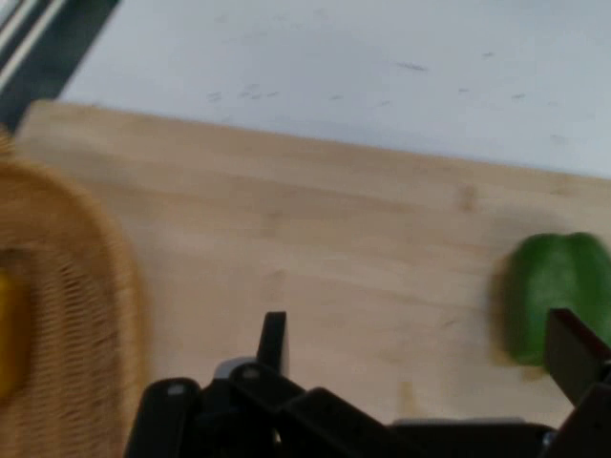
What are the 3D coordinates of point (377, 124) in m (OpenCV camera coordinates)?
(0.060, -0.088, 0.486)

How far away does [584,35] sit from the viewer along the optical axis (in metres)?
0.50

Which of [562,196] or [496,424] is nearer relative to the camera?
[496,424]

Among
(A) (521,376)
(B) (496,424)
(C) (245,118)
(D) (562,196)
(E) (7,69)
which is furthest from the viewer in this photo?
(E) (7,69)

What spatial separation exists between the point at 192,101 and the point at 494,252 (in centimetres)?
28.8

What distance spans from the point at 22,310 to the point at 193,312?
0.375 ft

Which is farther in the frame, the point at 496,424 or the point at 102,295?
the point at 102,295

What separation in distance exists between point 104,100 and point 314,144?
20.3cm

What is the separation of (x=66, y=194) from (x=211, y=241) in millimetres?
110

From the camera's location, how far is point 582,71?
1.593 ft

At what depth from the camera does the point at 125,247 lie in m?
0.36

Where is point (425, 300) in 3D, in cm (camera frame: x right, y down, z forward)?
(8.6, 5.2, 41.5)

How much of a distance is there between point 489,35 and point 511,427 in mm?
471

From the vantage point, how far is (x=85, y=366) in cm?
40.1

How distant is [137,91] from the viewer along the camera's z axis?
1.734ft

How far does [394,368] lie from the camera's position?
0.40 m

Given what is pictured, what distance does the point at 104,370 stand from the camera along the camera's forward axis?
0.40 m

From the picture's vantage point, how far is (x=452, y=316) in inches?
16.09

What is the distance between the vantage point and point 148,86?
52.9cm

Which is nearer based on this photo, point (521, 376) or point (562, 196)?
point (521, 376)

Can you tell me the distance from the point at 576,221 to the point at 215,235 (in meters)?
0.27

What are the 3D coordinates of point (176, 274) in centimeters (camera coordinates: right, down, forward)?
(-9.8, 3.5, 43.5)

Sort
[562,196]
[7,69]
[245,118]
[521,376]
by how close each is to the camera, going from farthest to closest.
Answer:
[7,69], [245,118], [562,196], [521,376]
